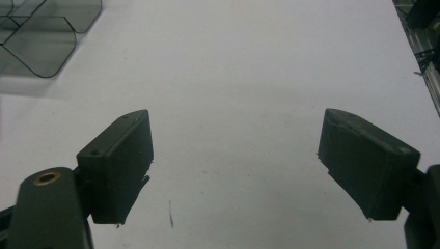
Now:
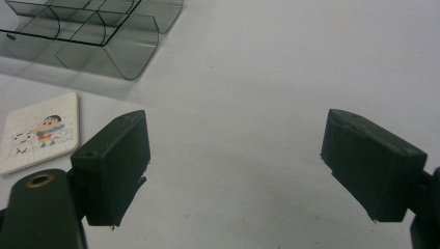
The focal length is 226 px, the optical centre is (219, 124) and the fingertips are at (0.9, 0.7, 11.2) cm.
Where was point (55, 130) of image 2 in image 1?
out of view
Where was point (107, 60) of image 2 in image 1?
[13, 60]
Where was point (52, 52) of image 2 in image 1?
out of view
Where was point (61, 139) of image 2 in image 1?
out of view
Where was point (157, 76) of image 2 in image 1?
[75, 72]
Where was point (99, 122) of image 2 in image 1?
[16, 121]
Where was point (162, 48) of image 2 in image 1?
[81, 46]
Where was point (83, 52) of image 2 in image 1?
out of view
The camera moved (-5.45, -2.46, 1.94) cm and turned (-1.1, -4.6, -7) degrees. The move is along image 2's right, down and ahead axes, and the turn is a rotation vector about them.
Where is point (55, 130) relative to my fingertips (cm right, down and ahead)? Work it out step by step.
Same point in image 1: out of view, so can't triangulate
Estimated depth ≈ 16.7 cm
Right of the camera ≈ -12.3 cm
Down from the camera ≈ 0.5 cm
From the fingertips = (right, down, depth) − fingertips = (-12.3, 0.5, 16.7) − (0.9, 0.7, 11.2) = (-13.2, -0.2, 5.5) cm
If I closed now, would that point be between the fingertips? no
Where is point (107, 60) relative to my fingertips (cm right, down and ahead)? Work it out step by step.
Same point in image 1: (13, 60)
Lens distortion: small
Without the rotation = (13, 60) rotated by (1.1, 4.6, 7) degrees = (52, 37)
Disparity in x = 52 − 107 = -55 px
Pixels from centre = 52 − 219 = -167 px
Depth = (focal length × move right − pixels from centre × move ahead) ÷ disparity = (226 × (-5.45) − (-167) × 1.94) ÷ (-55) = (-1231.7 − (-323.98)) ÷ (-55) = -907.72 ÷ (-55) = 16.5 cm
Right of the camera = (x − centre x) × depth ÷ focal length = (107 − 219) × 16.5 ÷ 226 = -8.2 cm
Down from the camera = (y − centre y) × depth ÷ focal length = (60 − 124) × 16.5 ÷ 226 = -4.7 cm
From the fingertips = (right, down, depth) − fingertips = (-8.2, -4.7, 16.5) − (0.9, 0.7, 11.2) = (-9.1, -5.4, 5.3) cm
If I closed now, would that point be between the fingertips? no
